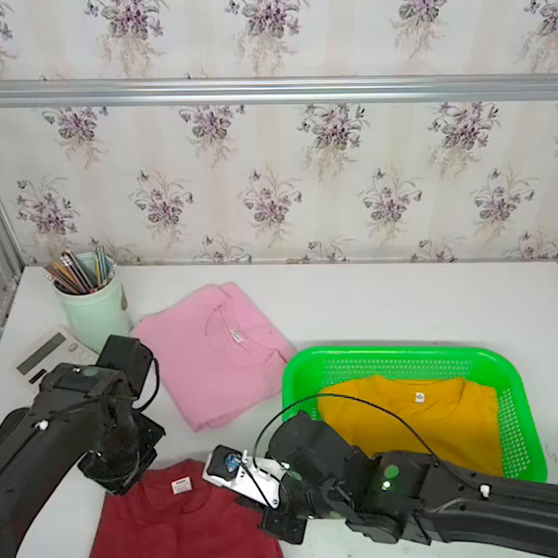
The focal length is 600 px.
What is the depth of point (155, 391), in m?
0.75
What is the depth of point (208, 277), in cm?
126.2
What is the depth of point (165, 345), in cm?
110.1
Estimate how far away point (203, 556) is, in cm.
79.6
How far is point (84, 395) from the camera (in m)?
0.59
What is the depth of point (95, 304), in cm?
99.8
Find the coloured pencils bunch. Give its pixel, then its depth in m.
(70, 275), 1.025 m
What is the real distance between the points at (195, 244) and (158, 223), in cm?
8.5
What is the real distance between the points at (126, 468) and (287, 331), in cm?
46.2
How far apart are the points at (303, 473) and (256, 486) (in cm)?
6.4
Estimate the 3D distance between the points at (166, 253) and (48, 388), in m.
0.68
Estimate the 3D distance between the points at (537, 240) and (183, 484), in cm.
88.3
